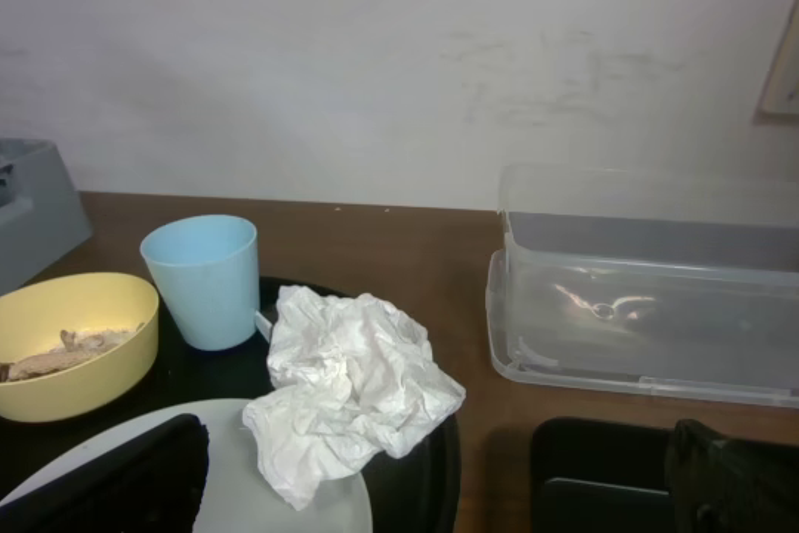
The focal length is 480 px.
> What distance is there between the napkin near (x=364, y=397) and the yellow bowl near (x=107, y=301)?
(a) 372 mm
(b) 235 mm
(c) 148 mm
b
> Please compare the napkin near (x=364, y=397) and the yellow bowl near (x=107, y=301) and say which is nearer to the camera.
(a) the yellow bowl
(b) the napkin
b
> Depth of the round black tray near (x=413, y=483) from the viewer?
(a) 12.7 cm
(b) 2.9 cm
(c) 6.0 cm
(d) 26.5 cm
d
